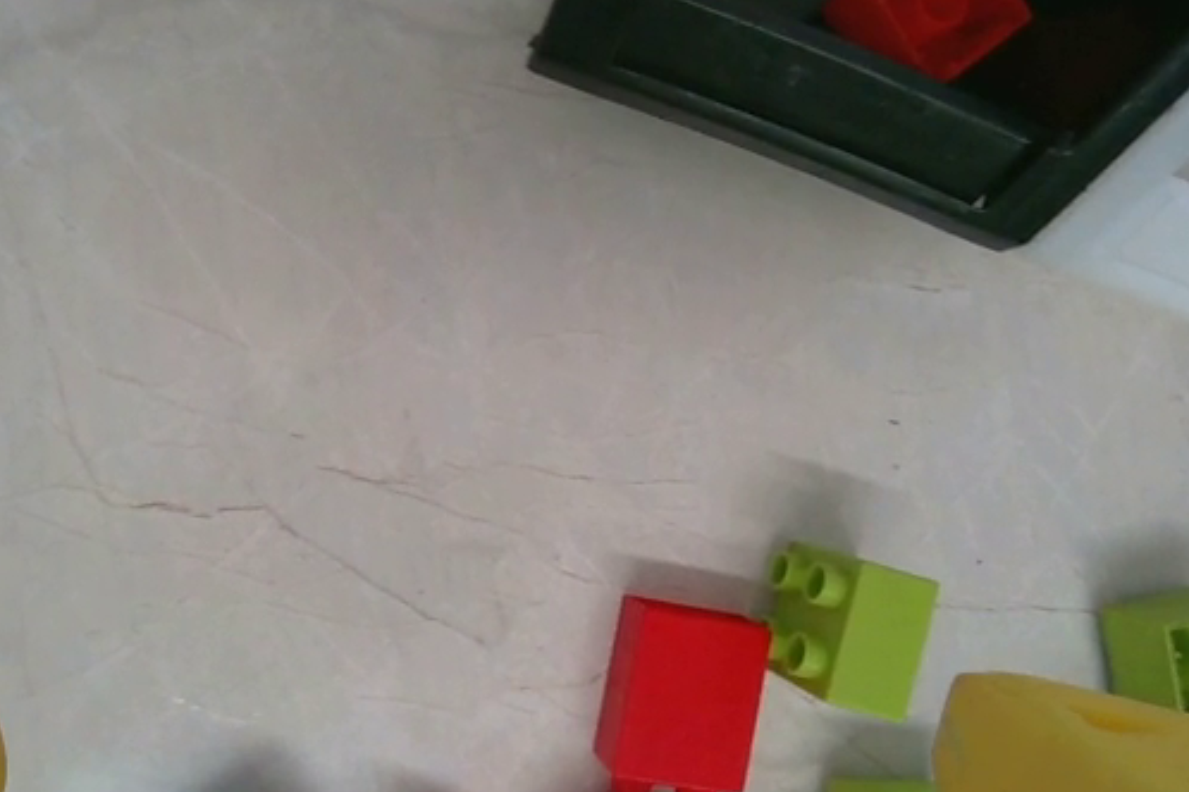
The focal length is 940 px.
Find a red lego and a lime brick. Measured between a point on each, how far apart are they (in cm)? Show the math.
Red lego: pixel (937, 1), depth ≈ 21.5 cm
Lime brick: pixel (851, 619), depth ≈ 19.8 cm
Difference in the image plane ≈ 14.1 cm
Depth difference = 21.5 − 19.8 = 1.7 cm
Distance = √(difference in the image plane² + depth difference²) = √(14.1² + 1.7²) = 14.2 cm
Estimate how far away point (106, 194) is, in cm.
20.6
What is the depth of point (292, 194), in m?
0.213
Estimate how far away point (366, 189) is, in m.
0.215
